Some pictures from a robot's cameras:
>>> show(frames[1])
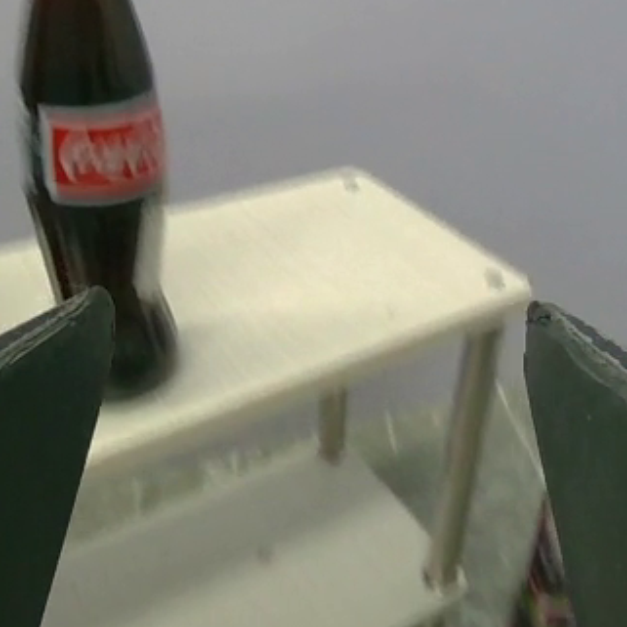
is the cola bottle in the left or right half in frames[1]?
left

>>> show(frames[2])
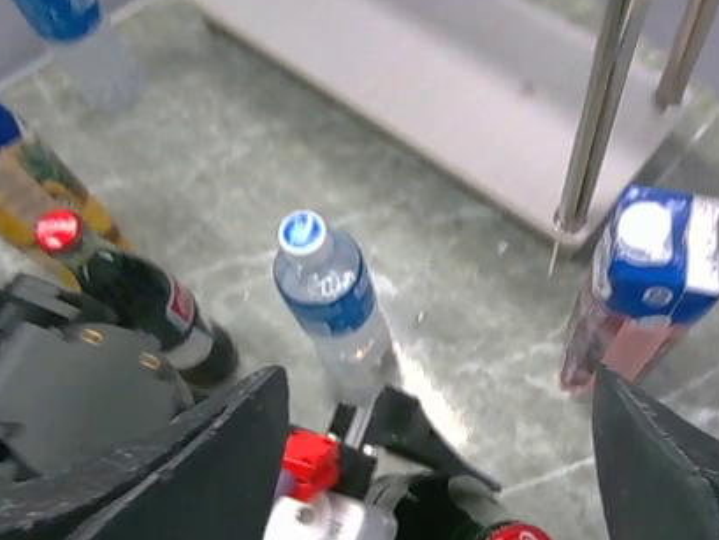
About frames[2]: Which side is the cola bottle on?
left

